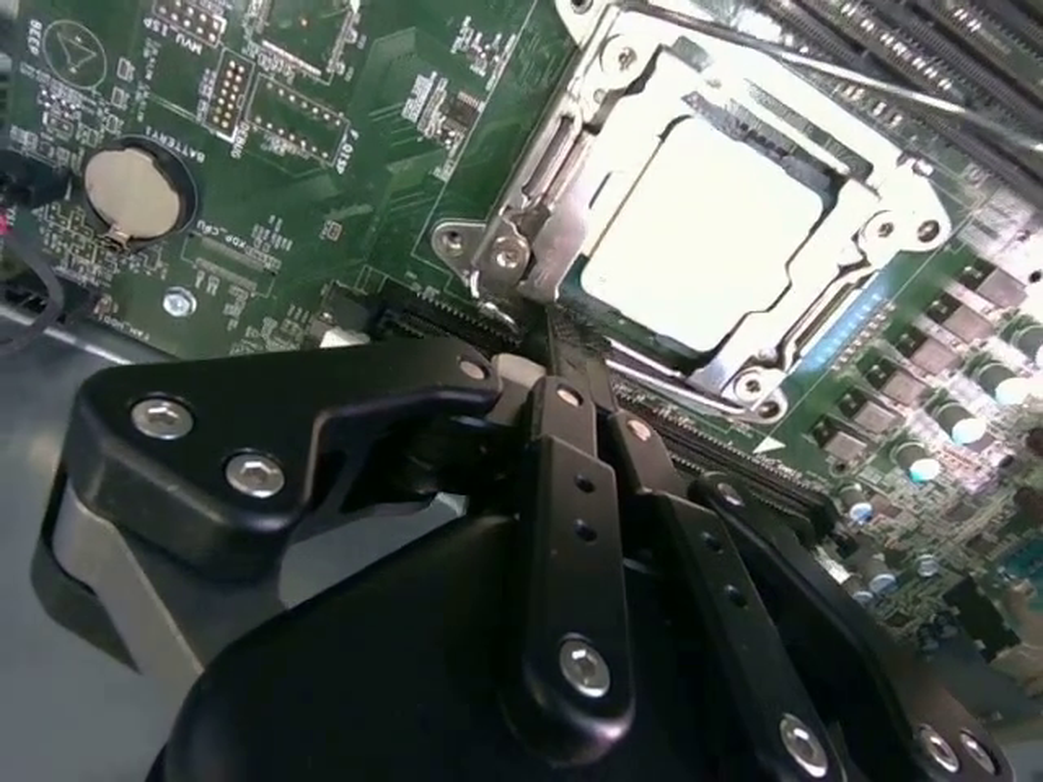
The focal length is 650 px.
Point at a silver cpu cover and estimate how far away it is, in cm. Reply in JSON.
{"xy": [729, 207], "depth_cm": 13.7}
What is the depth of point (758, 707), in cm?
6.6
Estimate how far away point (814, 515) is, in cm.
18.4
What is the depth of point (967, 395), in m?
0.169
